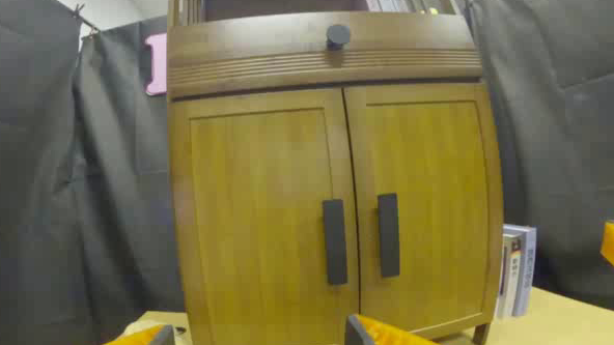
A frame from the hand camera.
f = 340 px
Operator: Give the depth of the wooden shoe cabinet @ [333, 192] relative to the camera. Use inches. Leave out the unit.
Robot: 19.6
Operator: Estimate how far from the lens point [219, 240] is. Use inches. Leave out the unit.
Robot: 18.8
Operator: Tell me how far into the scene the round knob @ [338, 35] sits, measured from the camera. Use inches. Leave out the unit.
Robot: 19.0
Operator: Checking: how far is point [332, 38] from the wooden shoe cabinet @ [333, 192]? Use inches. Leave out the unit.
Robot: 10.6
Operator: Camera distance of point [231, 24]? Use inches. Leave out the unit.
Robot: 19.3
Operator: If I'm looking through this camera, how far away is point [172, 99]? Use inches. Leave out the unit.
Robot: 18.6
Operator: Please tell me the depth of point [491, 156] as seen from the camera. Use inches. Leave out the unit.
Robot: 18.9
